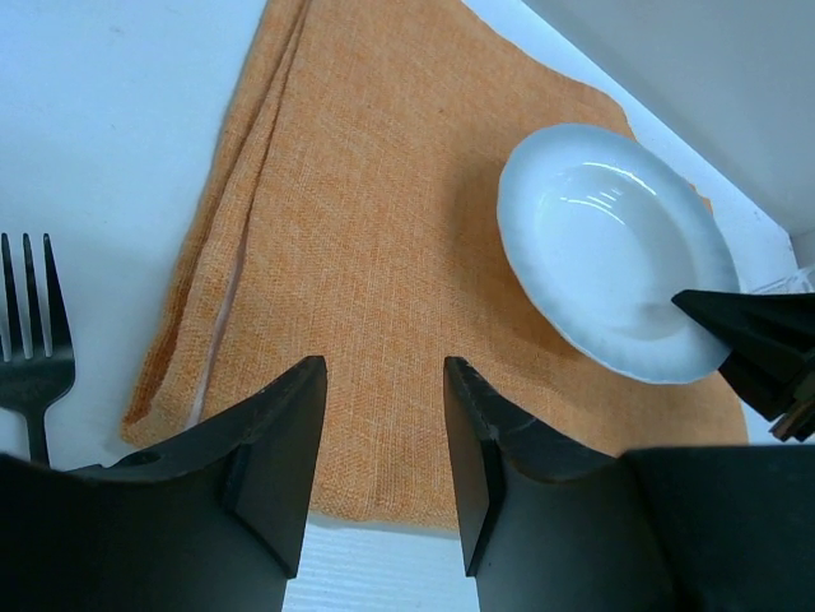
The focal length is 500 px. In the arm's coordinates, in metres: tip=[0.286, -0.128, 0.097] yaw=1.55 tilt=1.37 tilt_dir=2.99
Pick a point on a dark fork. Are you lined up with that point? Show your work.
Dark fork: at (35, 381)
Spot straight below the gripper: (287, 422)
Gap right in the picture: about -0.092 m
Gap up in the picture: about 0.003 m
Picture right, in the arm's axes = (cos(yaw), sin(yaw)) = (cos(1.55), sin(1.55)) = (0.021, 1.000)
Picture up, in the arm's axes = (-sin(yaw), cos(yaw)) = (-1.000, 0.021)
Move = gap right * picture right + gap up * picture up = -0.092 * (0.021, 1.000) + 0.003 * (-1.000, 0.021) = (-0.005, -0.092) m
Goal = tip + move = (0.286, -0.128) + (-0.005, -0.092) = (0.281, -0.220) m
Distance to move = sqrt((-0.005)^2 + (-0.092)^2) = 0.092 m
Lined up (within 0.02 m)? 0.092 >= 0.02, so no
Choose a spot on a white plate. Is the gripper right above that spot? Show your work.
White plate: at (606, 235)
Spot straight below the gripper: (287, 422)
Gap right in the picture: about 0.195 m
Gap up in the picture: about 0.145 m
Picture right, in the arm's axes = (cos(yaw), sin(yaw)) = (cos(1.55), sin(1.55)) = (0.021, 1.000)
Picture up, in the arm's axes = (-sin(yaw), cos(yaw)) = (-1.000, 0.021)
Move = gap right * picture right + gap up * picture up = 0.195 * (0.021, 1.000) + 0.145 * (-1.000, 0.021) = (-0.141, 0.198) m
Goal = tip + move = (0.286, -0.128) + (-0.141, 0.198) = (0.145, 0.070) m
Distance to move = sqrt((-0.141)^2 + 0.198^2) = 0.243 m
Lined up (within 0.02 m)? 0.243 >= 0.02, so no
